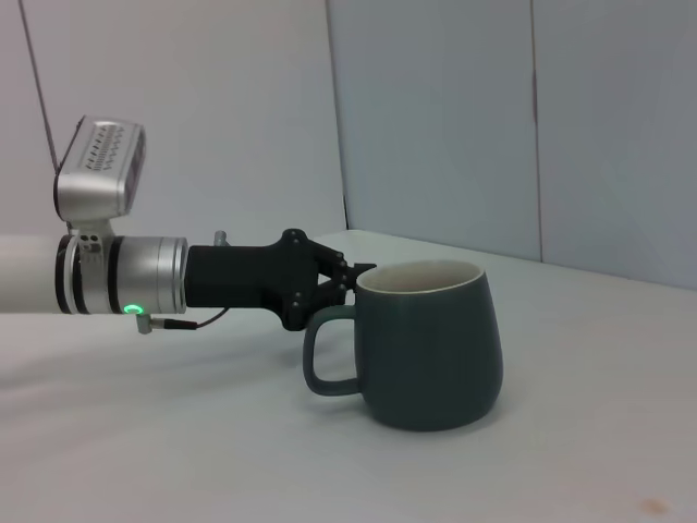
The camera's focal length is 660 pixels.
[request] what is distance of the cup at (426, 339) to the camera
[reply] 39.3 centimetres
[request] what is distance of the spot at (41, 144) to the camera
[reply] 82.1 centimetres
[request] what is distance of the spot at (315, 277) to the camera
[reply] 48.9 centimetres
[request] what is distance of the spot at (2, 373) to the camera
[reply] 58.5 centimetres
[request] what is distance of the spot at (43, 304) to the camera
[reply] 46.0 centimetres
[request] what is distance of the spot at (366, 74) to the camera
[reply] 94.6 centimetres
